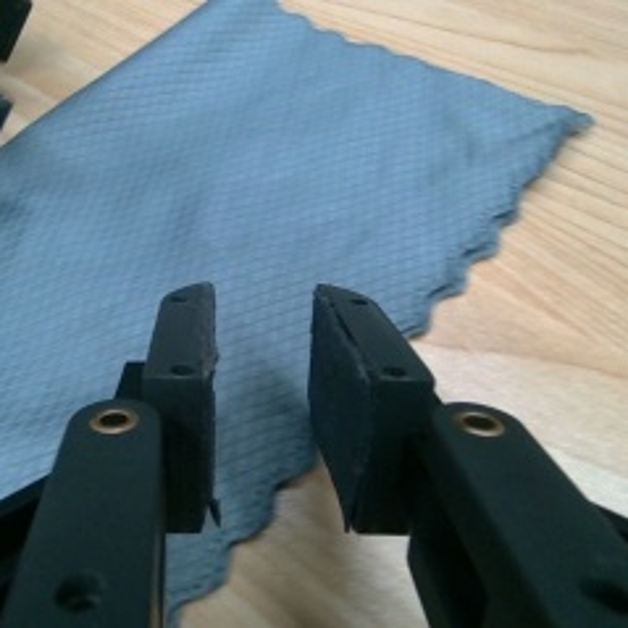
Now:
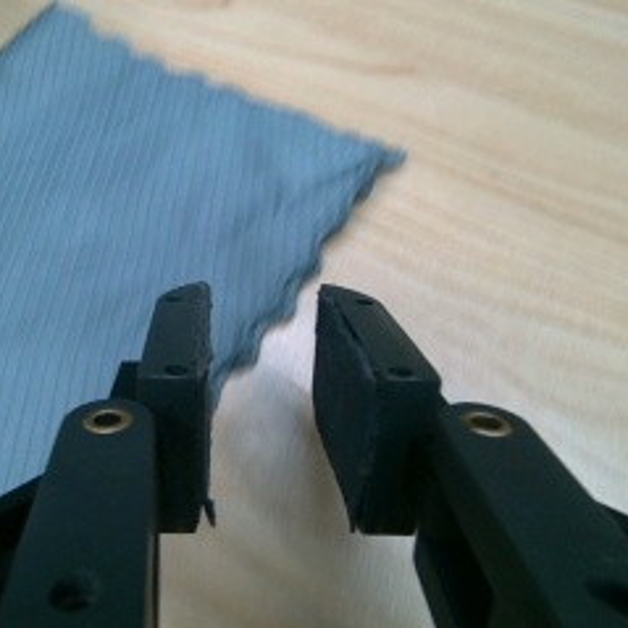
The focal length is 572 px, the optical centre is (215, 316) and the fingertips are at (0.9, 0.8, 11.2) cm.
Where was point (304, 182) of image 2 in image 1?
[496, 138]
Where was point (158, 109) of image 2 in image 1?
[344, 70]
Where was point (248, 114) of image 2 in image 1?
[434, 76]
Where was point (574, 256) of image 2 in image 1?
out of view
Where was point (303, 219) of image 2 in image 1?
[499, 171]
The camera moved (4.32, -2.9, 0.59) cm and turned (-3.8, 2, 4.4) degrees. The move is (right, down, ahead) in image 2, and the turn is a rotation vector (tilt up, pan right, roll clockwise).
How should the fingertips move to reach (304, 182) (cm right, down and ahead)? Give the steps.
Match in image 1: (496, 138)
Lens distortion: small
With the camera's turn undone = (496, 138) rotated by (3.8, -2, -4.4) degrees = (462, 78)
Disparity in x = 462 − 304 = 158 px
Pixels from centre = 462 − 215 = 247 px
Depth = (focal length × move right − pixels from centre × move ahead) ÷ disparity = (572 × 4.32 − 247 × 0.59) ÷ 158 = (2471.04 − 145.73) ÷ 158 = 2325.31 ÷ 158 = 14.7 cm
Right of the camera = (x − centre x) × depth ÷ focal length = (304 − 215) × 14.7 ÷ 572 = 2.3 cm
Down from the camera = (y − centre y) × depth ÷ focal length = (182 − 316) × 14.7 ÷ 572 = -3.4 cm
Offset = (right, down, depth) − fingertips = (2.3, -3.4, 14.7) − (0.9, 0.8, 11.2) = (1.4, -4.2, 3.5) cm
Is that point where the fingertips would close? no
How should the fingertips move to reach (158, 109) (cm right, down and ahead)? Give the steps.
Match in image 1: (344, 70)
Lens distortion: small
With the camera's turn undone = (344, 70) rotated by (3.8, -2, -4.4) degrees = (306, 17)
Disparity in x = 306 − 158 = 148 px
Pixels from centre = 306 − 215 = 91 px
Depth = (focal length × move right − pixels from centre × move ahead) ÷ disparity = (572 × 4.32 − 91 × 0.59) ÷ 148 = (2471.04 − 53.69) ÷ 148 = 2417.35 ÷ 148 = 16.3 cm
Right of the camera = (x − centre x) × depth ÷ focal length = (158 − 215) × 16.3 ÷ 572 = -1.6 cm
Down from the camera = (y − centre y) × depth ÷ focal length = (109 − 316) × 16.3 ÷ 572 = -5.9 cm
Offset = (right, down, depth) − fingertips = (-1.6, -5.9, 16.3) − (0.9, 0.8, 11.2) = (-2.5, -6.7, 5.1) cm
Is that point where the fingertips would close? no
